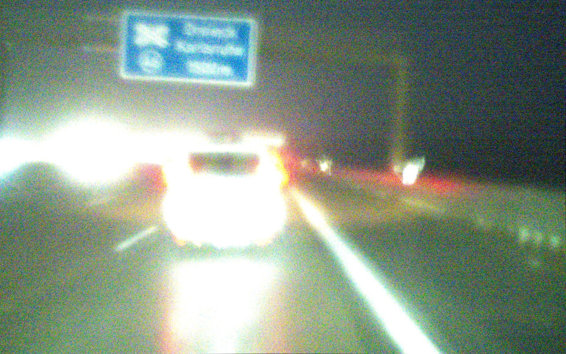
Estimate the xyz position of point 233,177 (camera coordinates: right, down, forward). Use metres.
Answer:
(-0.70, 0.06, 14.68)

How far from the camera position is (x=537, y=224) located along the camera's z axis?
1801 cm

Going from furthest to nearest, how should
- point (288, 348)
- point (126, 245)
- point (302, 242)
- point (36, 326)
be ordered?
1. point (126, 245)
2. point (302, 242)
3. point (36, 326)
4. point (288, 348)

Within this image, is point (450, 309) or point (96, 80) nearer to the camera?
point (450, 309)

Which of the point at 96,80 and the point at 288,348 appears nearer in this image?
the point at 288,348

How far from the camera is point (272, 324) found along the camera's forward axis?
955 centimetres

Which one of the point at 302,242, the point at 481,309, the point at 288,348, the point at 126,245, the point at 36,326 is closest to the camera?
the point at 288,348

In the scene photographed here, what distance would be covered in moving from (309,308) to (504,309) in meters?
2.05

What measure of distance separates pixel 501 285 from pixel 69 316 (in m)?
5.72

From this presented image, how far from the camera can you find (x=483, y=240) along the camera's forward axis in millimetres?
20213

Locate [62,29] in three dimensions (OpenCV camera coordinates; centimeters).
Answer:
(-995, -650, 4588)

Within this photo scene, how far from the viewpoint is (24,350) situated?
8.11 m

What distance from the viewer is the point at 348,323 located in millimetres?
9518

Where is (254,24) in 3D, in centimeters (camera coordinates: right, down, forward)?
(-123, -674, 4590)

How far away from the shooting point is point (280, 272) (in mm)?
14194

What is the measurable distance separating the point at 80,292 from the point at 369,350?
434cm

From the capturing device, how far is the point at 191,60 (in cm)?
4587

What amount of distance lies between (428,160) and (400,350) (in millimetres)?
25116

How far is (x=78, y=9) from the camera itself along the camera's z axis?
4551cm

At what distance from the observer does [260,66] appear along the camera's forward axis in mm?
45865

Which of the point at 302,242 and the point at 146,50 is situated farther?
the point at 146,50

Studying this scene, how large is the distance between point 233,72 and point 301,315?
36397 millimetres

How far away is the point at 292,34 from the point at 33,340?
3857 cm
